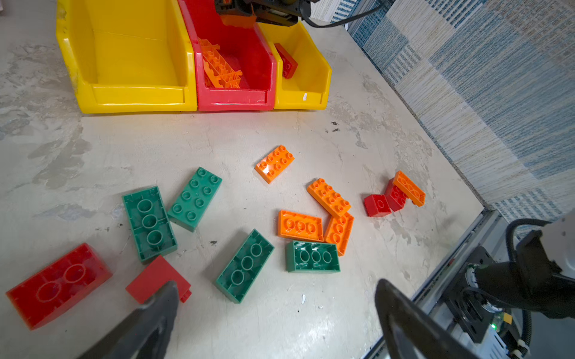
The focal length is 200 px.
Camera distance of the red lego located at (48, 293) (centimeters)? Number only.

15.2

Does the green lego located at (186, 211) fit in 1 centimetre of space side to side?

No.

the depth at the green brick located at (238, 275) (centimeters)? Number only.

21.1

